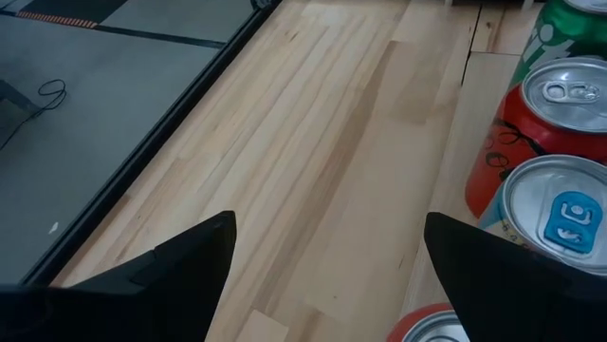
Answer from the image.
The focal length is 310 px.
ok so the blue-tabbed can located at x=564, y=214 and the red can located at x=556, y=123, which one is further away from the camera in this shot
red can
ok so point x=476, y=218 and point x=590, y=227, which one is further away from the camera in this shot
point x=476, y=218
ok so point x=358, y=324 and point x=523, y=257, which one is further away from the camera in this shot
point x=358, y=324
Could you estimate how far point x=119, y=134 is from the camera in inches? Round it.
71
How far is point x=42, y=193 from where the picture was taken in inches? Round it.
66
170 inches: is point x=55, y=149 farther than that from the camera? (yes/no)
No
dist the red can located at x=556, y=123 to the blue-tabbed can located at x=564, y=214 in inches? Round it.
2
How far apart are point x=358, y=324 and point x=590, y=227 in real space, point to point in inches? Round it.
8
